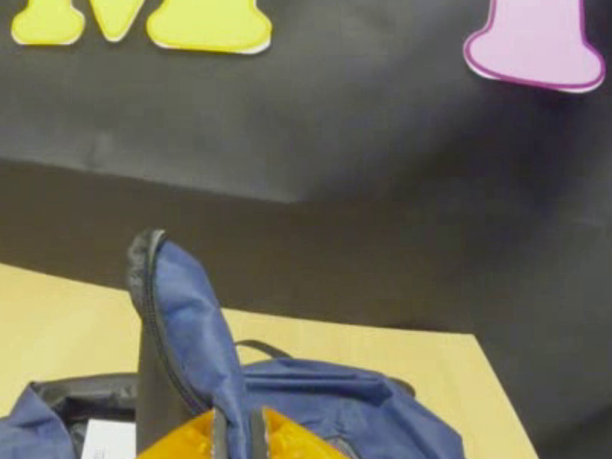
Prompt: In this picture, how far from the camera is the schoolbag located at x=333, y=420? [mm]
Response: 401

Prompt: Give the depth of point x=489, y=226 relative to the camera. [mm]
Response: 561

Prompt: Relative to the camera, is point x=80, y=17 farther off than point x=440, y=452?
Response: yep

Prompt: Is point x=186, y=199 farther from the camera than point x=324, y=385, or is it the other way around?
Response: point x=186, y=199

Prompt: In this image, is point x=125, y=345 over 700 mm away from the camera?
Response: nope

